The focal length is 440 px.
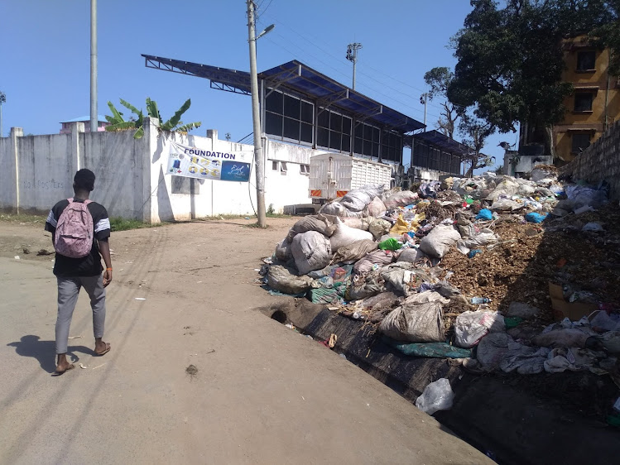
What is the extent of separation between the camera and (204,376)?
3564 millimetres

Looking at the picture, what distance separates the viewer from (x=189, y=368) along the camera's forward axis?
11.9 feet

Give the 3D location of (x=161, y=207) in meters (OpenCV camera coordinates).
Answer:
(-4.54, -0.78, 13.63)

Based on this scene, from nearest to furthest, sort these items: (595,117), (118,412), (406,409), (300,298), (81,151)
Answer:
(118,412) < (406,409) < (300,298) < (81,151) < (595,117)

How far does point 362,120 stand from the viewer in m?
27.7

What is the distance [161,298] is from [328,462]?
155 inches

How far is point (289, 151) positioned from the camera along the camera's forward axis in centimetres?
1947

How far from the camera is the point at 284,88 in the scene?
20.6 m

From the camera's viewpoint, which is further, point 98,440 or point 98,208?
point 98,208

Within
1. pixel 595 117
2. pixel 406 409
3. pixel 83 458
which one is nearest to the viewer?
pixel 83 458

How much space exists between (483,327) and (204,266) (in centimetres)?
540

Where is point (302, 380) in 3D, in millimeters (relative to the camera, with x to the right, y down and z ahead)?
(-62, 1237, 3723)

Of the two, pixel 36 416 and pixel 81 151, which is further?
pixel 81 151

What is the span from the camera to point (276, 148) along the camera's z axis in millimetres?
18592

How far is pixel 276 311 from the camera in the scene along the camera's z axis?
5890 millimetres

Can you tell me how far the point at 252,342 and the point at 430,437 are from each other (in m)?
1.99

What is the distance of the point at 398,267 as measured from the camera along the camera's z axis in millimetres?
5700

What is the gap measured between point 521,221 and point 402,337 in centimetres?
349

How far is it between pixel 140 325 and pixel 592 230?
537 centimetres

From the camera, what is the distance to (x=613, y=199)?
6.46 m

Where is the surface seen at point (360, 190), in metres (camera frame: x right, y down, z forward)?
(1.02, -0.84, 8.96)

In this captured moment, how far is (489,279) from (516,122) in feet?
79.1
